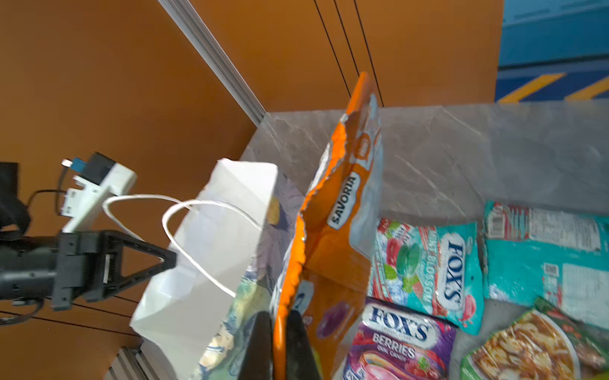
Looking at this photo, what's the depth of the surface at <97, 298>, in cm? 23.9cm from the camera.
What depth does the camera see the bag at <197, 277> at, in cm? 31.4cm, roughly.
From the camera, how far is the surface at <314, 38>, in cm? 53.7cm or so.
